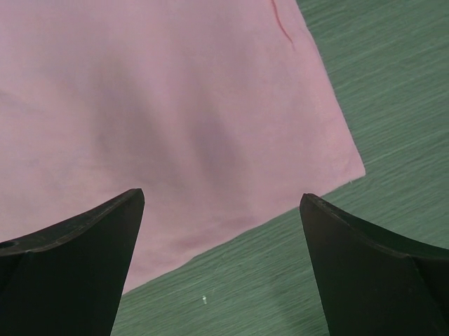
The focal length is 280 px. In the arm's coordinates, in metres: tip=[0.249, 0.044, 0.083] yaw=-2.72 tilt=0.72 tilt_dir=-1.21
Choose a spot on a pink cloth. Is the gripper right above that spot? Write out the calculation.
Pink cloth: pixel (198, 103)
Going straight down, the gripper lands at: (217, 175)
Gap right in the image ≈ -0.014 m
Gap up in the image ≈ 0.057 m
Image right, in the arm's axes = (cos(yaw), sin(yaw)) = (cos(-2.72), sin(-2.72)) = (-0.912, -0.409)
Image up, in the arm's axes = (-sin(yaw), cos(yaw)) = (0.409, -0.912)
Move = gap right × image right + gap up × image up = -0.014 × (-0.912, -0.409) + 0.057 × (0.409, -0.912) = (0.036, -0.046) m
Target = tip + move = (0.249, 0.044) + (0.036, -0.046) = (0.285, -0.002) m
Distance to move = √(0.036² + (-0.046)²) = 0.058 m
Lined up (within 0.02 m)? 0.058 ≥ 0.02, so no
